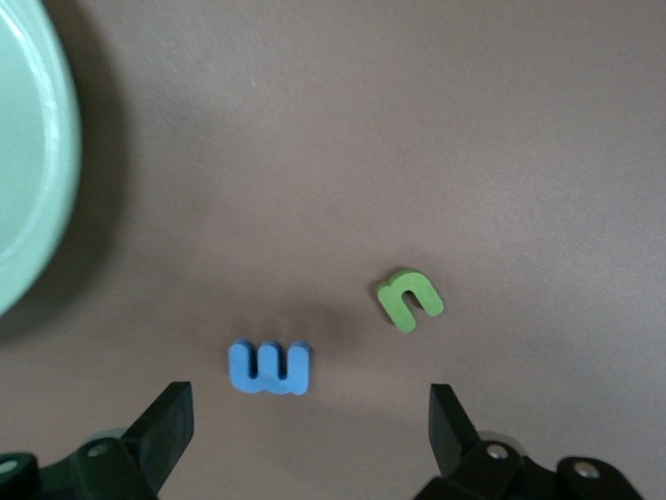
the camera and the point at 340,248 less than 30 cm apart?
Yes
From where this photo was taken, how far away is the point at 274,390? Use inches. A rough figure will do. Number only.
7
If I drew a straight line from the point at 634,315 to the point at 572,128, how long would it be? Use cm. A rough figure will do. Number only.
9
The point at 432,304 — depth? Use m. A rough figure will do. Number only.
0.18
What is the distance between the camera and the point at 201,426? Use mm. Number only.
200
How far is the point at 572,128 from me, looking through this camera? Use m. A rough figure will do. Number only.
0.17
